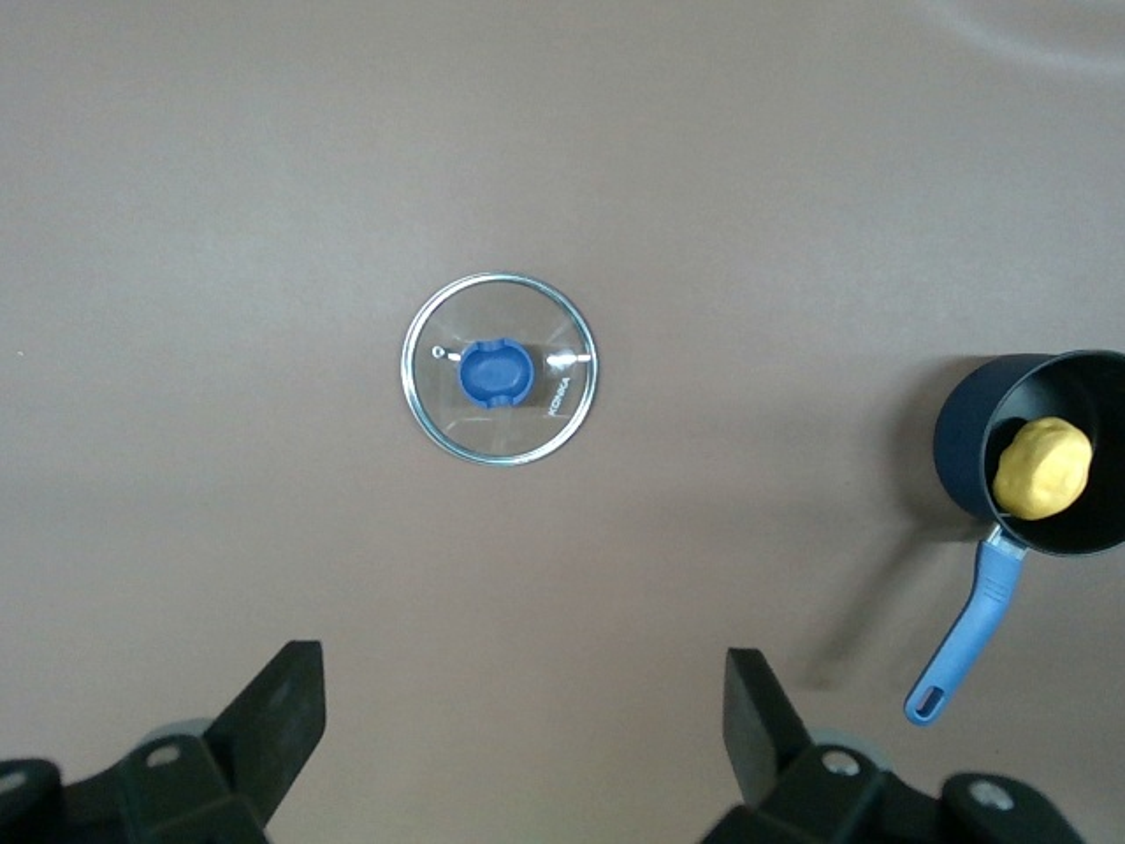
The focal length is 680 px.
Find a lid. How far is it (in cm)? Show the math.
Pixel: (498, 350)
Edge pixels: (404, 355), (595, 383)
Span in pixels = sqrt((595 - 404)**2 + (383 - 355)**2) = 193 px
Physical span ~ 17.4 cm
Depth = focal length * physical span / span in pixels = 680 * 17.4 / 193 = 61.3 cm
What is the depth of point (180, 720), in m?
0.657
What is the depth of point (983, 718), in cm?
66.6
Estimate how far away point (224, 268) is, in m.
0.600
